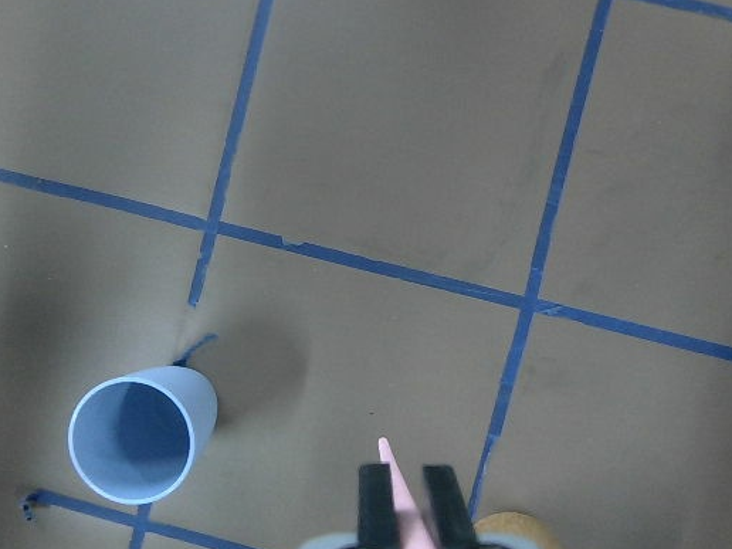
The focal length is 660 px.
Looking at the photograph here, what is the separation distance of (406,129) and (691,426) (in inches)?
11.88

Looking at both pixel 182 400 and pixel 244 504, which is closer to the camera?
pixel 182 400

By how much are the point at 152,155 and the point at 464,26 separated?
0.25 metres

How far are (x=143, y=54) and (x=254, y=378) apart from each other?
0.851 feet

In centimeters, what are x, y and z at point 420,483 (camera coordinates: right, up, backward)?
(4.1, -15.7, -49.8)

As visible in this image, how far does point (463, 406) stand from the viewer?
495 mm

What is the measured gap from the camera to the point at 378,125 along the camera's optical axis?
48.9 cm

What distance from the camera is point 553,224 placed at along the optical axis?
486mm

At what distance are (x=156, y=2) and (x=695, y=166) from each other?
417 millimetres

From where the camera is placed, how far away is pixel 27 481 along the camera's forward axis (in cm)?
51.6

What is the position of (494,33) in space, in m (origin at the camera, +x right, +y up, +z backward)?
(0.094, 0.176, -0.482)

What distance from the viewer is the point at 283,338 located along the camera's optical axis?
1.640 feet

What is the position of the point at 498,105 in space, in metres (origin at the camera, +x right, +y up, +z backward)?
(0.097, 0.124, -0.484)

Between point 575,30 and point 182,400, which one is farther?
point 575,30

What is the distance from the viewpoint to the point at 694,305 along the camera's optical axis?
1.583 feet

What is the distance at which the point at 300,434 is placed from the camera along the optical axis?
1.648 ft

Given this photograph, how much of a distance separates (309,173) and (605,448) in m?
0.30

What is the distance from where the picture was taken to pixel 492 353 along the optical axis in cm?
49.2

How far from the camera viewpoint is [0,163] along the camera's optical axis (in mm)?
506

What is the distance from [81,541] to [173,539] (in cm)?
7.4

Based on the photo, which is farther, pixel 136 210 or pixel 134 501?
pixel 136 210
